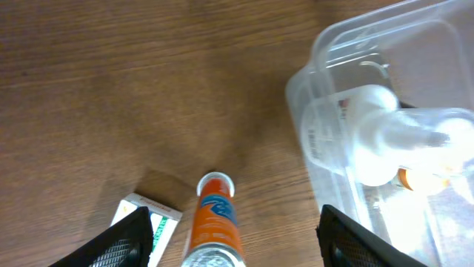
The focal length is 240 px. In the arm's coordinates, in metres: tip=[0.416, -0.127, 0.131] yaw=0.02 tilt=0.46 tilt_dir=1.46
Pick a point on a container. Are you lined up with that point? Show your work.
Container: pixel (398, 48)
Where the gripper would land: (227, 168)
Gap right in the picture ≈ 0.177 m
Gap up in the picture ≈ 0.123 m
Picture right, in the arm's axes = (cos(yaw), sin(yaw)) = (cos(0.02), sin(0.02)) = (1.000, 0.020)
Picture up, in the arm's axes = (-sin(yaw), cos(yaw)) = (-0.020, 1.000)
Move = gap right · picture right + gap up · picture up = 0.177 · (1.000, 0.020) + 0.123 · (-0.020, 1.000) = (0.175, 0.127) m
New position = tip + move = (0.416, -0.127) + (0.175, 0.127) = (0.591, 0.000) m
Distance to move = √(0.175² + 0.127²) = 0.216 m
Lined up (within 0.02 m)? 0.216 ≥ 0.02, so no
